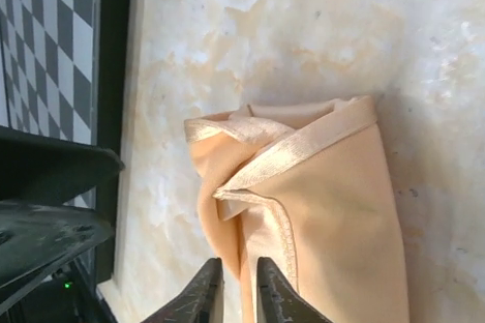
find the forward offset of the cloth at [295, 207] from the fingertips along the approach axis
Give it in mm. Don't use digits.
Ten millimetres
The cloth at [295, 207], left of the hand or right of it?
Right
